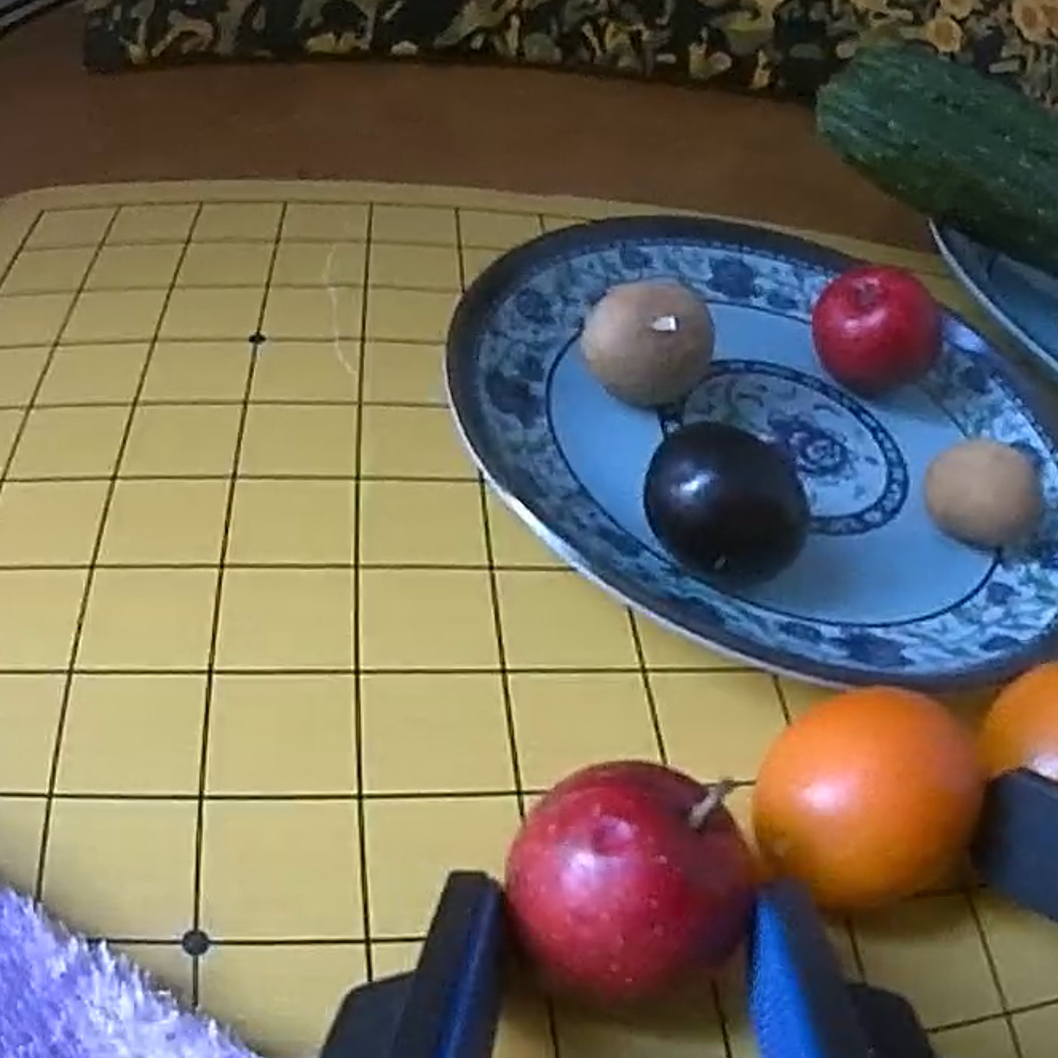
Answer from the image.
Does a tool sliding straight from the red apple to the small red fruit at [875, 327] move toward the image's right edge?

Yes

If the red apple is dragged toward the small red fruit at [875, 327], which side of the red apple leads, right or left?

Right

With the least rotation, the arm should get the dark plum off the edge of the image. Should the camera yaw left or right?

Left

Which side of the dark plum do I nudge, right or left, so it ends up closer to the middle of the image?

Right

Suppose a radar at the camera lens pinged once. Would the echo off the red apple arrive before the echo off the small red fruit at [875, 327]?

Yes

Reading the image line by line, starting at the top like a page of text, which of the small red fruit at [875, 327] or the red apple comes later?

The red apple

